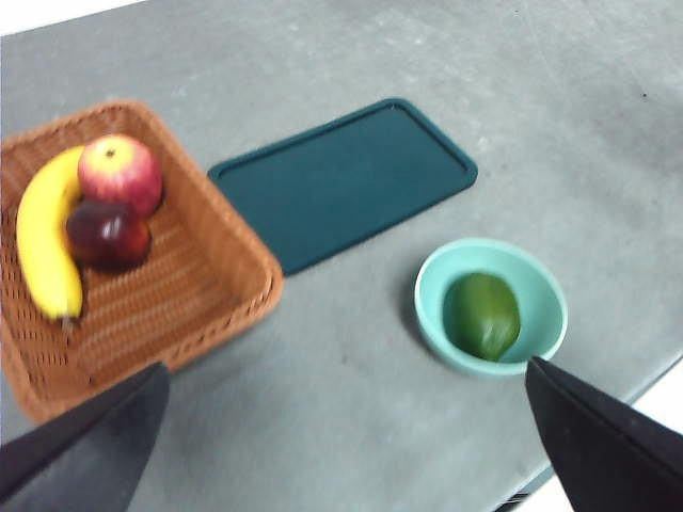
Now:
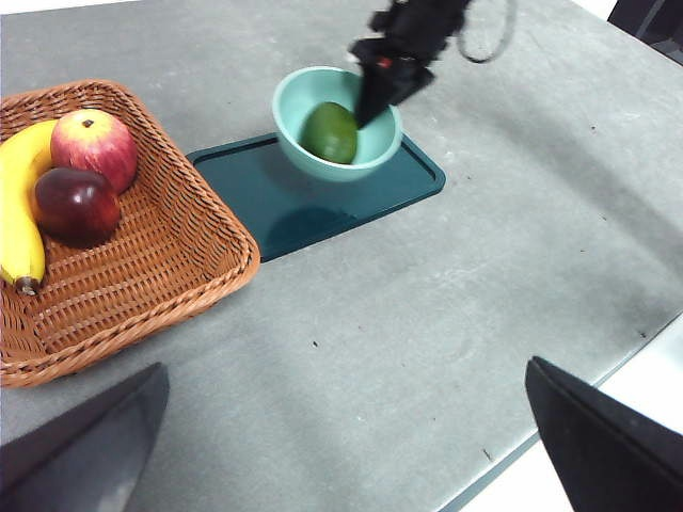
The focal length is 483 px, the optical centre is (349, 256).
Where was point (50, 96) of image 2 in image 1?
[75, 122]
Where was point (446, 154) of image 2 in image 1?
[479, 141]
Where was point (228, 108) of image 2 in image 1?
[251, 109]
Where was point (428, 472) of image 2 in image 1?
[460, 491]
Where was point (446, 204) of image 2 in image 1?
[479, 199]
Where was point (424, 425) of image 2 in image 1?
[455, 442]
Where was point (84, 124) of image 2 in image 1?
[107, 154]
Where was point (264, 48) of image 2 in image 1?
[285, 38]
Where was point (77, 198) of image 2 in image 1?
[105, 232]
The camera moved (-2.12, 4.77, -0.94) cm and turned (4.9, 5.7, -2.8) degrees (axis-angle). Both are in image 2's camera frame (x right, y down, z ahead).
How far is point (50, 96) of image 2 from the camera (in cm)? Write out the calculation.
Same point in image 1: (75, 122)
Lens distortion: small
Corrected for the turn = (75, 122) rotated by (-4.9, -5.7, 2.8) degrees = (21, 144)
Shift in y = 144 - 96 = 48 px
Pixels from centre = 144 - 256 = -112 px
Depth = (focal length × move down - pixels from centre × move ahead) / shift = (483 × 4.77 - (-112) × (-0.94)) / 48 = (2303.91 - 105.28) / 48 = 2198.63 / 48 = 45.8 cm
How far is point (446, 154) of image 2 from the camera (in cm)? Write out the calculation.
Same point in image 1: (479, 141)
Lens distortion: small
Corrected for the turn = (479, 141) rotated by (-4.9, -5.7, 2.8) degrees = (431, 191)
Shift in y = 191 - 154 = 37 px
Pixels from centre = 191 - 256 = -65 px
Depth = (focal length × move down - pixels from centre × move ahead) / shift = (483 × 4.77 - (-65) × (-0.94)) / 37 = (2303.91 - 61.1) / 37 = 2242.81 / 37 = 60.6 cm
